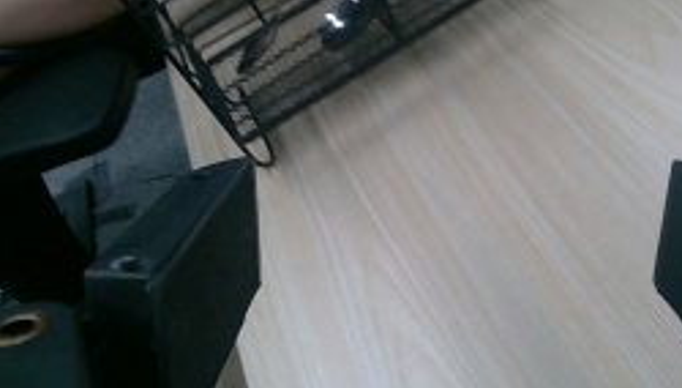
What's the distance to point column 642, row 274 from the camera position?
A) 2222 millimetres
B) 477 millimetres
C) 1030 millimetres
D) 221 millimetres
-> D)
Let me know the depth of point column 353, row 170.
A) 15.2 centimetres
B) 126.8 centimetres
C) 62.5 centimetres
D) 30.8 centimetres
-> D)
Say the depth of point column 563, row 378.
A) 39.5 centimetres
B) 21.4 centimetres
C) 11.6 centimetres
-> B)
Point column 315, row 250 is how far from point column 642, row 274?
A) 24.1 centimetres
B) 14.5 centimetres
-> B)
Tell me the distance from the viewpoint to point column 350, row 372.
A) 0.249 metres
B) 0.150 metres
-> A)
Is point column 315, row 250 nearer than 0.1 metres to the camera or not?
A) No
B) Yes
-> A)
